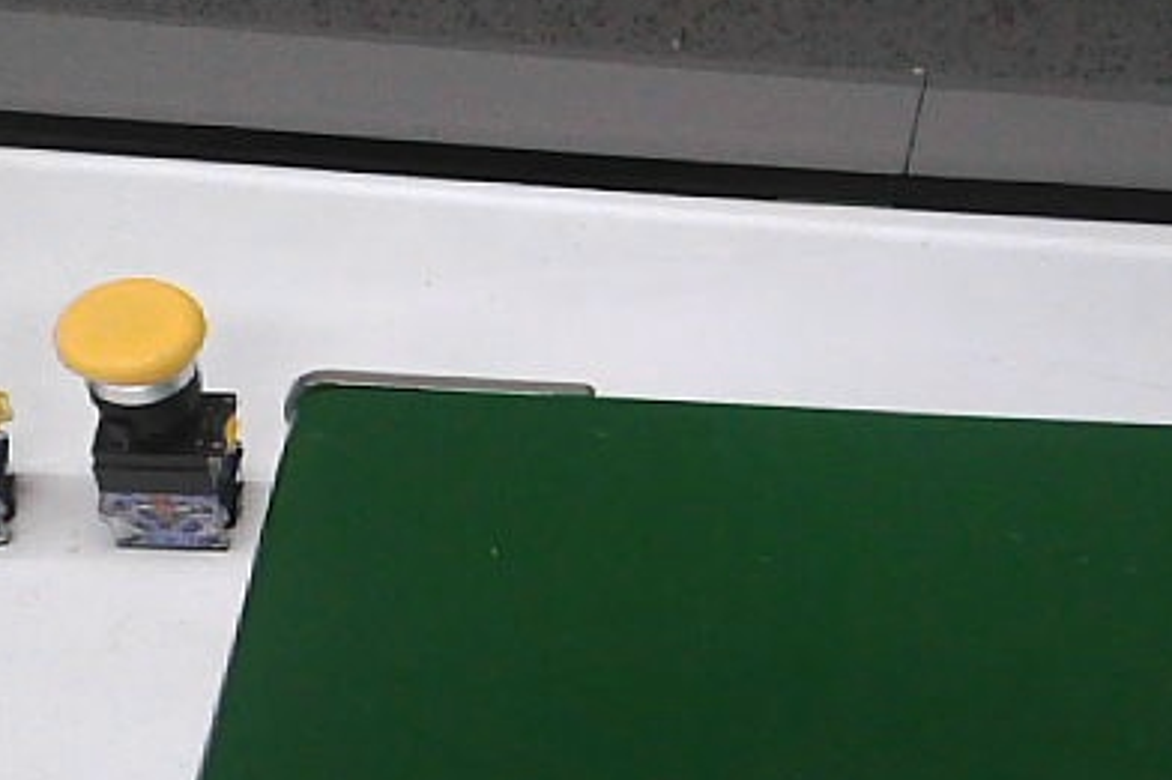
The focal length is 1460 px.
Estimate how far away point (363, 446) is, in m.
0.370
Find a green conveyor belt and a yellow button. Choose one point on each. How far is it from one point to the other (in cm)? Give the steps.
Green conveyor belt: at (1024, 679), depth ~ 33.3 cm
Yellow button: at (133, 333), depth ~ 38.2 cm
Difference across the image ~ 23.5 cm
Depth difference = 38.2 - 33.3 = 4.9 cm
Straight-line distance = sqrt(difference across the image**2 + depth difference**2) = sqrt(23.5**2 + 4.9**2) = 24.0 cm
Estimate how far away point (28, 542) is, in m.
0.432
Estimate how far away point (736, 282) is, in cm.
52.2
